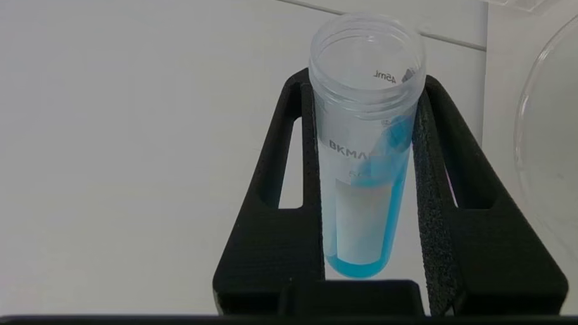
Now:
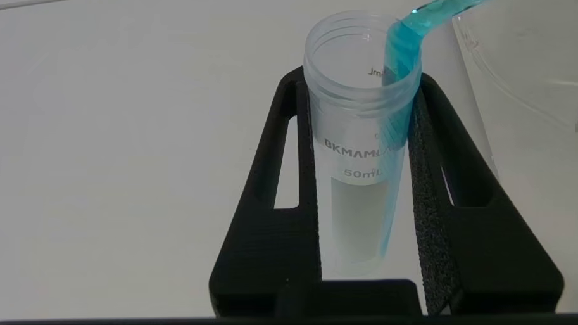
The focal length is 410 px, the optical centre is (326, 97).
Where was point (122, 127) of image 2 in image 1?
[169, 100]
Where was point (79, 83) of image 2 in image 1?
[148, 48]
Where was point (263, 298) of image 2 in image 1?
on the gripper
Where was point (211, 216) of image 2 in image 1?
[214, 210]
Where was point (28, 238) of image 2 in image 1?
[50, 165]
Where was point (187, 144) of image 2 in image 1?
[219, 137]
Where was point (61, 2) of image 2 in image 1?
out of view
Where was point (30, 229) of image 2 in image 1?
[55, 158]
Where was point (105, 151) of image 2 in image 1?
[146, 116]
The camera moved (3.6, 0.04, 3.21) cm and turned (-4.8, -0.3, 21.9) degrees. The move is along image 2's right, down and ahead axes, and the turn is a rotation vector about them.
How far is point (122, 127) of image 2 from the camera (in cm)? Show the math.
In image 1: (169, 100)
Lens distortion: small
Corrected for the turn = (169, 100) rotated by (4.8, 0.3, -21.9) degrees = (178, 124)
Shift in x = 178 - 122 = 56 px
Pixels from centre = 178 - 326 = -148 px
Depth = (focal length * move right - pixels from centre * move ahead) / shift = (410 * 3.6 - (-148) * 3.21) / 56 = (1476 - (-475.08)) / 56 = 1951.08 / 56 = 34.8 cm
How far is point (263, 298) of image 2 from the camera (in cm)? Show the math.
In image 1: it moves with the camera, so can't triangulate
Depth ≈ 6.5 cm
